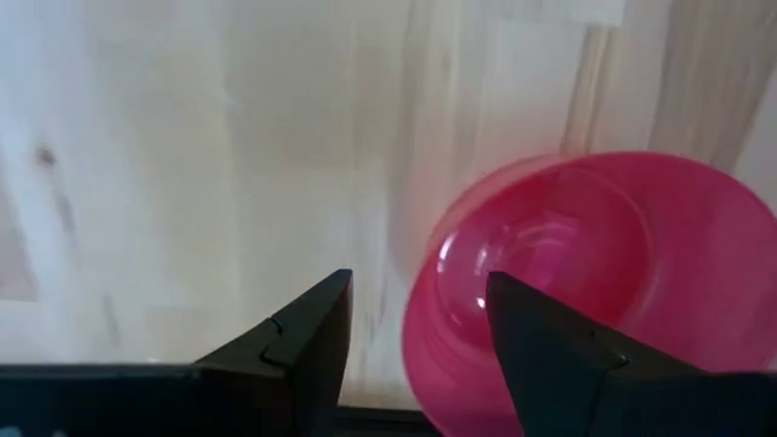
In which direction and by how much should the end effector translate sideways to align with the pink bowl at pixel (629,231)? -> 90 millimetres right
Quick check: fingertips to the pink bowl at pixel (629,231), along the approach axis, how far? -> 57 millimetres
